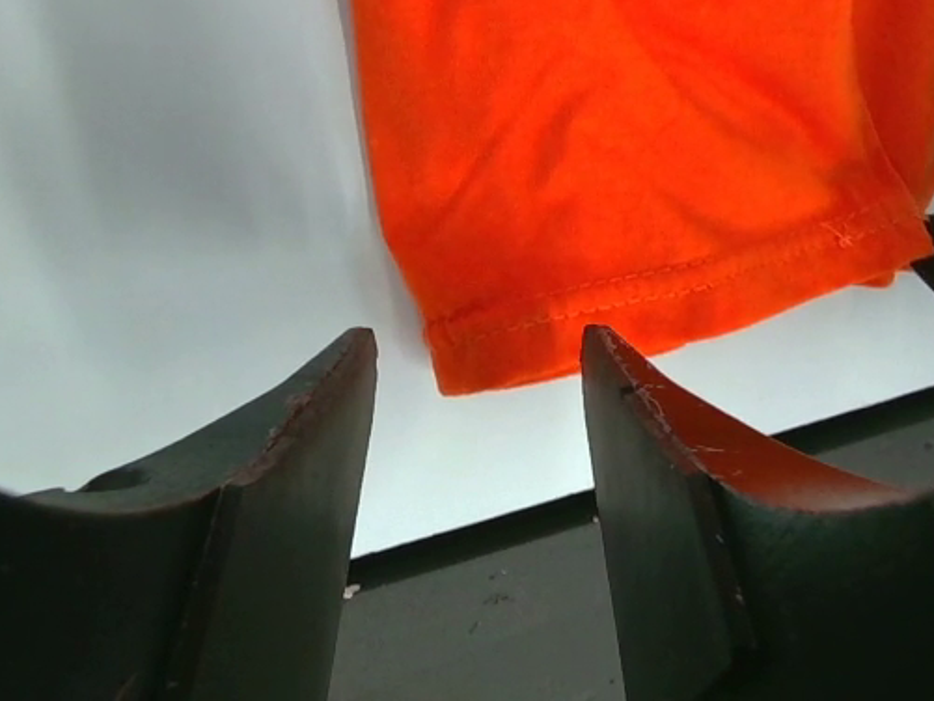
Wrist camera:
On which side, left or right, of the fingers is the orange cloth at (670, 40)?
Right.

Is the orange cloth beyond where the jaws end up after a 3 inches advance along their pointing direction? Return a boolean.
False

